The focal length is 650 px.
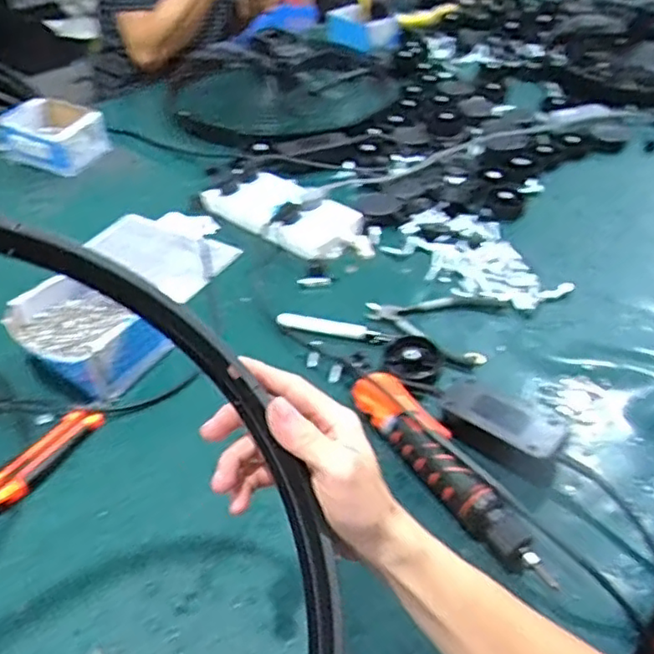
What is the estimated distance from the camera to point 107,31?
1544 millimetres

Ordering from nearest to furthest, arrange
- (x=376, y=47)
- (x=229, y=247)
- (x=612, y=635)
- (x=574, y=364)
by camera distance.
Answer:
(x=612, y=635)
(x=574, y=364)
(x=229, y=247)
(x=376, y=47)

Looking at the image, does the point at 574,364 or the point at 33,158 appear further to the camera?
the point at 33,158

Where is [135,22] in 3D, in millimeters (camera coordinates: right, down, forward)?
(-396, -627, 1347)

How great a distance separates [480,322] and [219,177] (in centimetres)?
45.8

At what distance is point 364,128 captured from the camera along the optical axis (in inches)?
47.07

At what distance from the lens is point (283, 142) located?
3.640 feet

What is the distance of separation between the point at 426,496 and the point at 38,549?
35.1 cm

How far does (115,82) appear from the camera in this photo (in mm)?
1529

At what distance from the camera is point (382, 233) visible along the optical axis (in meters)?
0.919

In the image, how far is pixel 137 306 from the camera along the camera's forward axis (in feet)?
1.373

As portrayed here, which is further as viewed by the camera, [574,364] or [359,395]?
[574,364]

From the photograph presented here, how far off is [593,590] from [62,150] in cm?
98.4

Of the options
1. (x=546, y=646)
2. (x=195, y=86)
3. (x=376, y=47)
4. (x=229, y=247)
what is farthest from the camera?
(x=376, y=47)

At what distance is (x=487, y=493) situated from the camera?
0.557 meters

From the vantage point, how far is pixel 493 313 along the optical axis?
776 mm

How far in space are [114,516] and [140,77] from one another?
3.805 feet

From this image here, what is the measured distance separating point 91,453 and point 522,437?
0.422m

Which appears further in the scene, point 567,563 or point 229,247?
point 229,247

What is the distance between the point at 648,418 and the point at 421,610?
0.355 meters

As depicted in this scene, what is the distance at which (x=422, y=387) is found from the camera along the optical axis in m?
0.680

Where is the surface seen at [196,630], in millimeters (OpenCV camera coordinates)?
(-104, 242, 521)

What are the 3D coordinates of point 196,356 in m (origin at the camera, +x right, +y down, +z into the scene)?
(-0.086, 0.020, 0.431)
